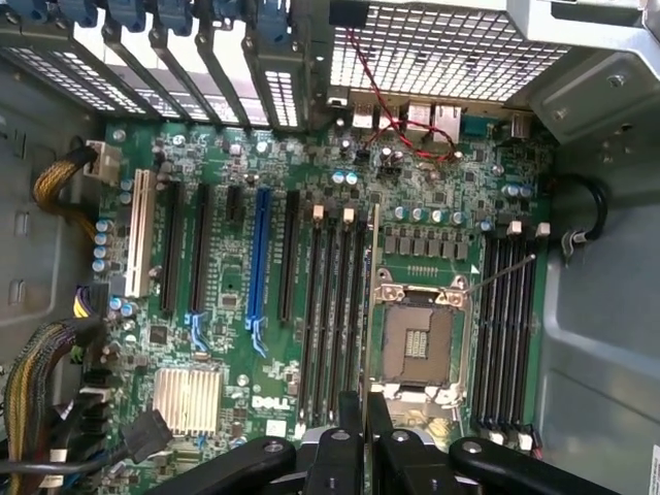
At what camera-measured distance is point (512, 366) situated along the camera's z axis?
295 mm

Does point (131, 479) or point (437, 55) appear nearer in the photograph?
point (437, 55)

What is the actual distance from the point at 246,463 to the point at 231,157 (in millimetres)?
240

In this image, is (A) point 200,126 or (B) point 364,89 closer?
(B) point 364,89

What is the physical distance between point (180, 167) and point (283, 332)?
13.9 cm

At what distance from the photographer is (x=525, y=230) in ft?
0.925

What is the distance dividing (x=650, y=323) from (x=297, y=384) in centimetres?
21.3

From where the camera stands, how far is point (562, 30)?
0.518ft

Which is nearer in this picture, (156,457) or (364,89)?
(364,89)

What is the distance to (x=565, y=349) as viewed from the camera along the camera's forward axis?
27.2cm

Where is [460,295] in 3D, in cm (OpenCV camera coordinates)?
(9.5, 3.1, 29.2)

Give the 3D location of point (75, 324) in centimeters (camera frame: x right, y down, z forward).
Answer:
(-13.8, 3.9, 21.9)

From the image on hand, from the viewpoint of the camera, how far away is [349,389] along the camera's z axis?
11.42 inches

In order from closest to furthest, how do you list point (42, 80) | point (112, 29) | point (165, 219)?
1. point (112, 29)
2. point (42, 80)
3. point (165, 219)

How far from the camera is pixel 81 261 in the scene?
0.912 ft

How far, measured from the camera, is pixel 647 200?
0.698 feet

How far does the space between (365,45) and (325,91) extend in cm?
6.6

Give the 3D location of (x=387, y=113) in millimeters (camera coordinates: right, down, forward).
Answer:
(39, -93, 273)

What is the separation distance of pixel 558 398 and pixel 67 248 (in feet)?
1.128

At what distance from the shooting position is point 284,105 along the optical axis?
0.241 m

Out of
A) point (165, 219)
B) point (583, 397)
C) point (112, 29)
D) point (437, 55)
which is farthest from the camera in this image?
point (165, 219)

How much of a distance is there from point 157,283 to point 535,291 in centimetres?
27.4

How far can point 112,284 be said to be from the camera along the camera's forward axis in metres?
0.283
